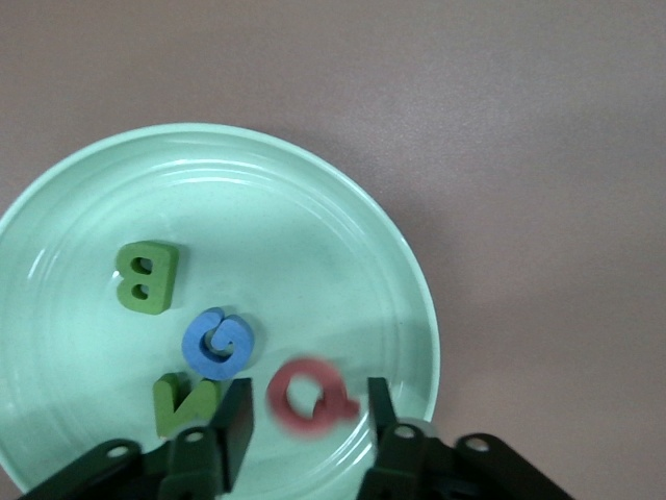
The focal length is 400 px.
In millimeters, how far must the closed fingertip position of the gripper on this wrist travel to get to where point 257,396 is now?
40

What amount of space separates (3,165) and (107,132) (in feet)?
0.17

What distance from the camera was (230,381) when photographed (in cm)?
19.1

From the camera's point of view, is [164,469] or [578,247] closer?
[164,469]

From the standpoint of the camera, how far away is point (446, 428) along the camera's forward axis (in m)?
0.20

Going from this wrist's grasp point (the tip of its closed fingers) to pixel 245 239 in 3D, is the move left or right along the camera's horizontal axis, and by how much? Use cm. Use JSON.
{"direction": "left", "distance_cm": 3.0}

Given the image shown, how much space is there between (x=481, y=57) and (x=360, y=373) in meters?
0.15

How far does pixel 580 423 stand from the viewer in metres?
0.20

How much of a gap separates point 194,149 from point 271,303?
0.07 m

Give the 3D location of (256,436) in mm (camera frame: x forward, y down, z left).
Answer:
(195, 90, 38)

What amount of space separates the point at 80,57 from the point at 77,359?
13.7cm

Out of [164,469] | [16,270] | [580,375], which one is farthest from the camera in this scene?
[580,375]

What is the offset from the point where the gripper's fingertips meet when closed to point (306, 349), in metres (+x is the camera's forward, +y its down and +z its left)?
(0.024, -0.014, 0.003)

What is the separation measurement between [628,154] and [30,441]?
299 millimetres

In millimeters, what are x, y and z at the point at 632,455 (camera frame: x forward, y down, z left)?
(200, 102, -149)

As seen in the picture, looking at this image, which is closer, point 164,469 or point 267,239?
point 164,469

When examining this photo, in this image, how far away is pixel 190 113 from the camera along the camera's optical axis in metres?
0.18

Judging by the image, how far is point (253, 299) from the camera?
0.18 m

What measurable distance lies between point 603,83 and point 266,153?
0.491 feet

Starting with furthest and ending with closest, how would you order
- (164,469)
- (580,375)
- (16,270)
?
(580,375) > (16,270) > (164,469)

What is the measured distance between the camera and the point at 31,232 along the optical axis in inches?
6.62

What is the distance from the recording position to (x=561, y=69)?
0.17 meters

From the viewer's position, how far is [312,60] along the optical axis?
0.17 m

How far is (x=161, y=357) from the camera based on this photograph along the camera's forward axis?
190 mm

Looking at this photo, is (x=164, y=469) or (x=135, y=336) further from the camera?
(x=135, y=336)

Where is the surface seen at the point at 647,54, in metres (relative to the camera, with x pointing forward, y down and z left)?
(0.173, -0.085, -0.135)

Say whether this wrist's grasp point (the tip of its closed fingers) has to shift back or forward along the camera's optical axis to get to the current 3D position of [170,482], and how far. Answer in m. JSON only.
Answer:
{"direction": "back", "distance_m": 0.075}
